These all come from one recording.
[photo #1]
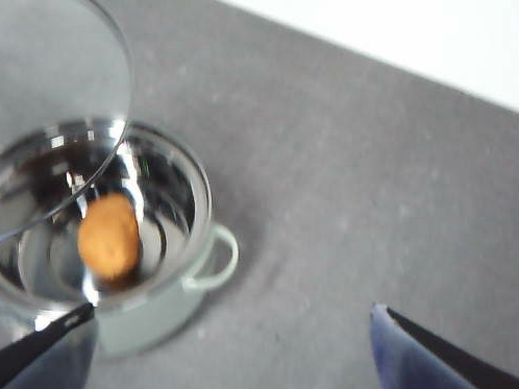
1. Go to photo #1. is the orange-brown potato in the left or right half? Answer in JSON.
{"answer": "left"}
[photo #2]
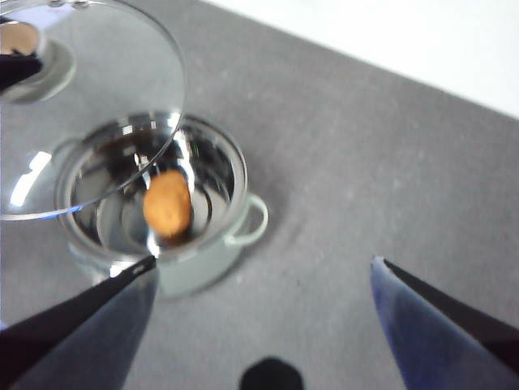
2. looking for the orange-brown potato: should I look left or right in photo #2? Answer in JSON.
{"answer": "left"}
